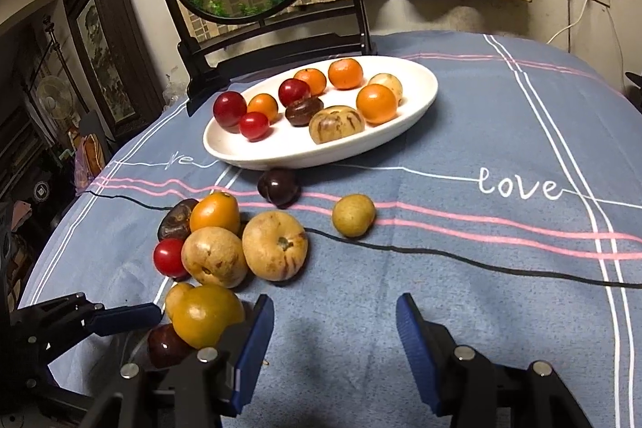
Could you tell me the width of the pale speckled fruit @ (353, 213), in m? Approx. 0.028 meters
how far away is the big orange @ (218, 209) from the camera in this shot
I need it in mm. Approx. 179 millimeters
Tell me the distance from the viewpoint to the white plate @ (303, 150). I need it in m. Approx. 0.187 meters
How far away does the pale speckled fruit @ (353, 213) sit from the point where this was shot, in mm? Approx. 167 millimeters
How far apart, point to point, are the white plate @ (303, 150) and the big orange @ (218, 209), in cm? Approx. 7.2 centimeters
